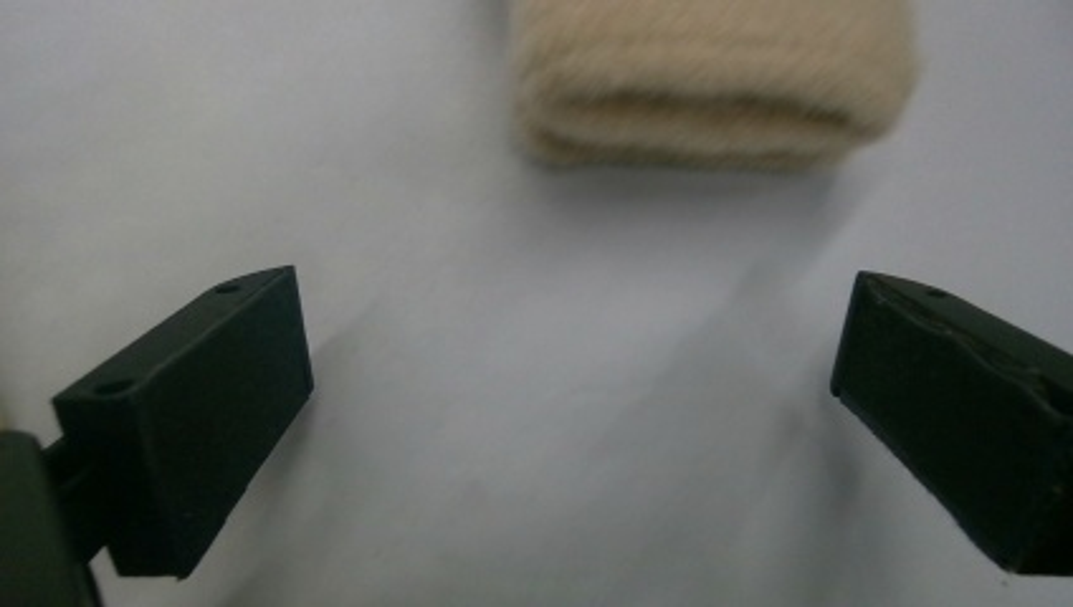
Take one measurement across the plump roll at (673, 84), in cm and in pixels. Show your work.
True size: about 7.5 cm
Edge pixels: (514, 84), (912, 84)
Size in pixels = 912 - 514 = 398 px
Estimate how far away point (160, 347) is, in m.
0.063
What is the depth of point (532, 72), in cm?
9.7
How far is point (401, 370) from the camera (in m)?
0.105
